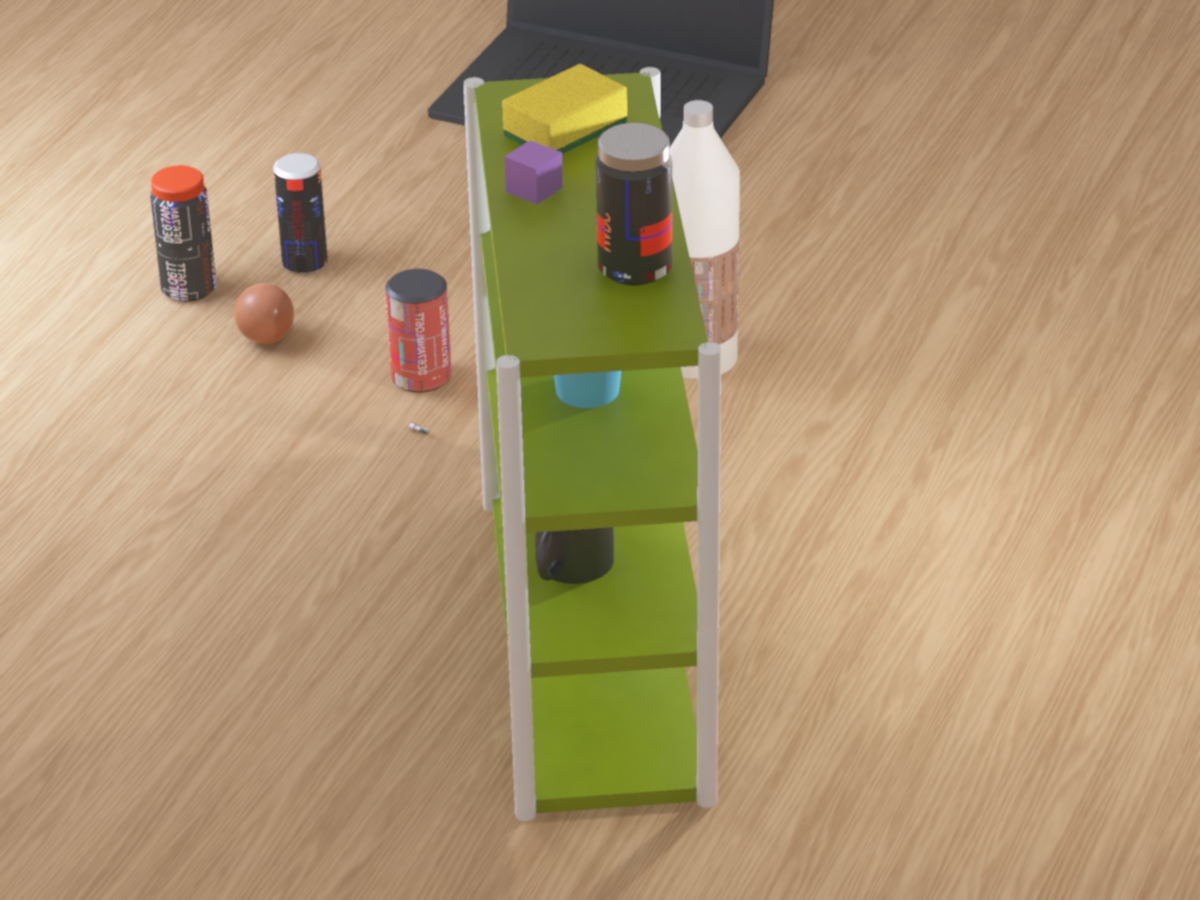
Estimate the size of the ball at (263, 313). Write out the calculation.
Physical span: about 6.6 cm
Endpoints: (243, 335), (285, 292)
Apparent span = sqrt((285 - 243)^2 + (335 - 292)^2) = 60 px
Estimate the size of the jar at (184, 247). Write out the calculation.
Physical span: about 15.6 cm
Endpoints: (175, 165), (190, 301)
Apparent span = sqrt((190 - 175)^2 + (301 - 165)^2) = 137 px
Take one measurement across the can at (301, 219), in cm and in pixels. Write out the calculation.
Physical span: about 14.0 cm
Endpoints: (295, 153), (306, 274)
Apparent span = sqrt((306 - 295)^2 + (274 - 153)^2) = 121 px
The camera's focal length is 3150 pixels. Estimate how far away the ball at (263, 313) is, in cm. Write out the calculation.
Depth = focal length * physical span / apparent span = 3150 * 6.6 / 60 = 346.5 cm
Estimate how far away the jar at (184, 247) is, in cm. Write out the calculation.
Depth = focal length * physical span / apparent span = 3150 * 15.6 / 137 = 358.7 cm
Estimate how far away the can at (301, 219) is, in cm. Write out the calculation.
Depth = focal length * physical span / apparent span = 3150 * 14.0 / 121 = 364.5 cm
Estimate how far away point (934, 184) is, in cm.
373.4
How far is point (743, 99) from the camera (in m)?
3.882
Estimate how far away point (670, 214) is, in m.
2.627
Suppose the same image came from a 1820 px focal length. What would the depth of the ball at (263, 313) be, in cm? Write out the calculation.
Depth = focal length * physical span / apparent span = 1820 * 6.6 / 60 = 200.2 cm
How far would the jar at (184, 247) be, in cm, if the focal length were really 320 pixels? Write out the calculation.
Depth = focal length * physical span / apparent span = 320 * 15.6 / 137 = 36.4 cm
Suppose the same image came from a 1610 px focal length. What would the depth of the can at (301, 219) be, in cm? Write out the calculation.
Depth = focal length * physical span / apparent span = 1610 * 14.0 / 121 = 186.3 cm
